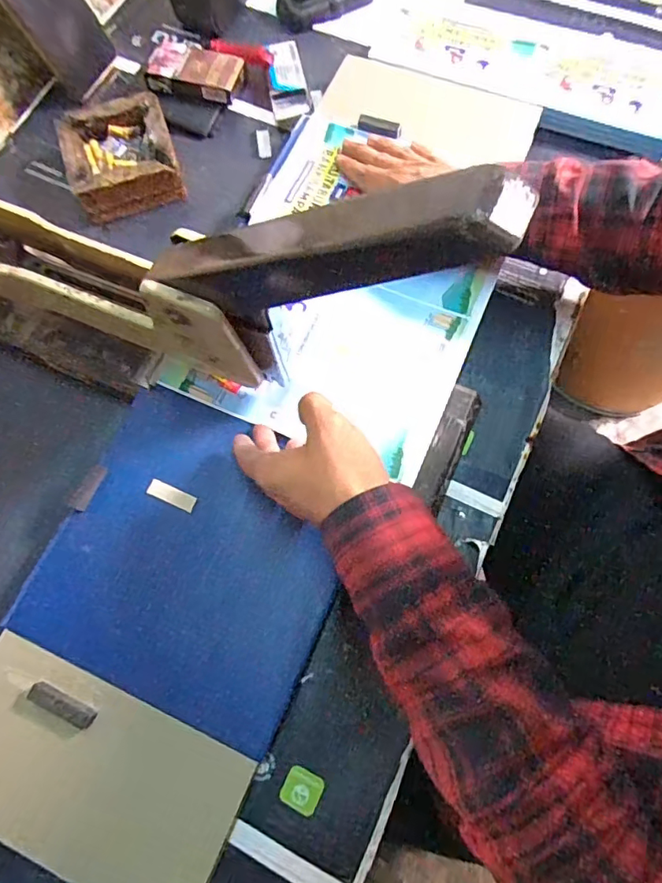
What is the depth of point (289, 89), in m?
0.533
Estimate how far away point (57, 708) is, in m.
0.345
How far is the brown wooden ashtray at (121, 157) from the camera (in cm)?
50.0
